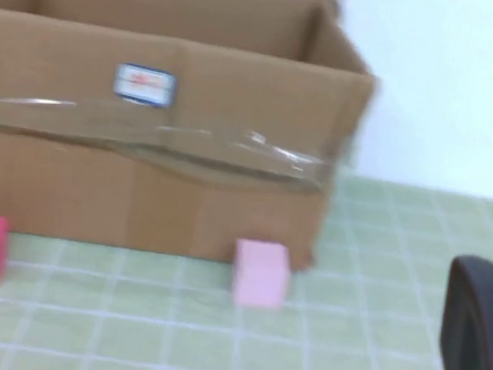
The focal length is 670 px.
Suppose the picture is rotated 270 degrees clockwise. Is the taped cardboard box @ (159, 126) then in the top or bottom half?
Bottom.

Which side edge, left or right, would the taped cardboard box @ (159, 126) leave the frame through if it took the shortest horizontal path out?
Left.

